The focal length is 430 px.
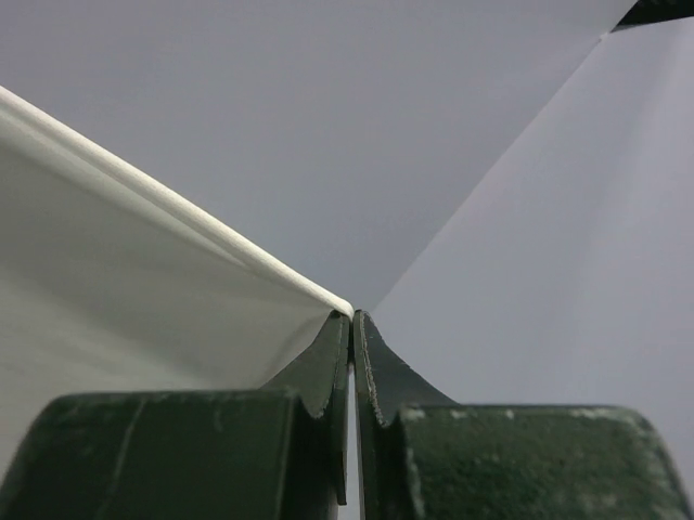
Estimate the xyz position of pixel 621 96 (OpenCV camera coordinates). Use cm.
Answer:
(44.2, -28.2, 70.0)

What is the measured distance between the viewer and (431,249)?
0.89 meters

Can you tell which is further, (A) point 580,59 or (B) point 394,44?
(A) point 580,59

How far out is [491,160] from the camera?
80.0 centimetres

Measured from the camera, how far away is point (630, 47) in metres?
0.73

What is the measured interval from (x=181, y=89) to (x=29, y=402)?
0.65 m

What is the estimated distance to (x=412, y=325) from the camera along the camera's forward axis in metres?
0.82

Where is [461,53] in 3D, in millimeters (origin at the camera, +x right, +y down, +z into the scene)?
(176, -355, 705)

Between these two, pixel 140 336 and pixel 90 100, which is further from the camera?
pixel 90 100

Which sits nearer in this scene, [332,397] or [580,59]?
[332,397]

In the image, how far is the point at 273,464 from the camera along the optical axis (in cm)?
3.2

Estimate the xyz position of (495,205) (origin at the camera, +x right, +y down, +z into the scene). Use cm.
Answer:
(26.3, -11.6, 80.5)

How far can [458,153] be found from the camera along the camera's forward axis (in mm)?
789

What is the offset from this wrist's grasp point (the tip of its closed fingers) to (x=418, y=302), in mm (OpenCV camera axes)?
(123, 53, 686)

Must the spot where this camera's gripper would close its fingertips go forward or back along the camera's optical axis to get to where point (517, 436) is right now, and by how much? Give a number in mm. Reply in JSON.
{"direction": "back", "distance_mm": 118}

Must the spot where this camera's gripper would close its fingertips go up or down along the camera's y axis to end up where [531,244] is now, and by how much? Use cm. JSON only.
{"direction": "up", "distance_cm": 5.5}

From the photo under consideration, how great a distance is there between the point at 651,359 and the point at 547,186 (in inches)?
13.26

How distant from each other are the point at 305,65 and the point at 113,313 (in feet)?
2.02

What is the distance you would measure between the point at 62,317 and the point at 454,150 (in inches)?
28.28

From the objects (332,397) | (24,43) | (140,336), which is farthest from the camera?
(24,43)

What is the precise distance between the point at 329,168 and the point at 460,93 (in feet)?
0.87

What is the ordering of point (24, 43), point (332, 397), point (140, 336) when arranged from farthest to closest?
point (24, 43) → point (140, 336) → point (332, 397)

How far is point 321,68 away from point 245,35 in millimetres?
128

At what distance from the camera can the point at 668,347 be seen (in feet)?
1.65

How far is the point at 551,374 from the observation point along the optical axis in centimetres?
58.6

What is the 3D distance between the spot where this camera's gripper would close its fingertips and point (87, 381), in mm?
130

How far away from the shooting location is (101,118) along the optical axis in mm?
719
